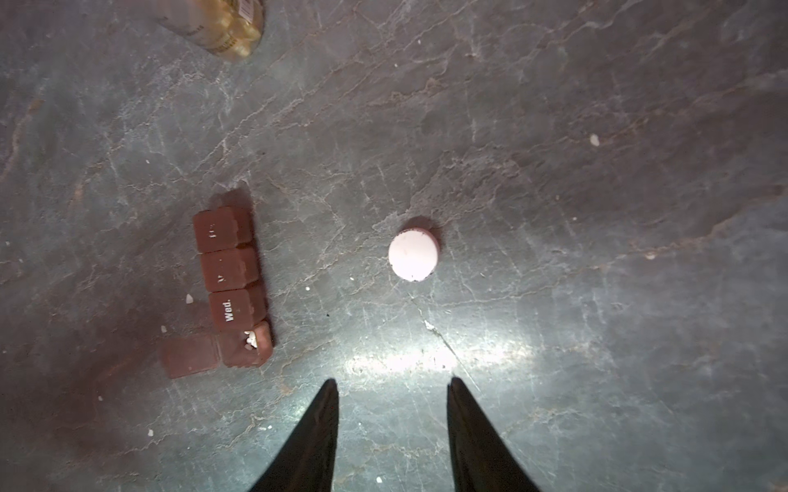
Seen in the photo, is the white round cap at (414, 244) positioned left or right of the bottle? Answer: Right.
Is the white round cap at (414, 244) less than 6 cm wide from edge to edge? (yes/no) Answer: Yes.
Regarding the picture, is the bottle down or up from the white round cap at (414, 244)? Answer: Up.
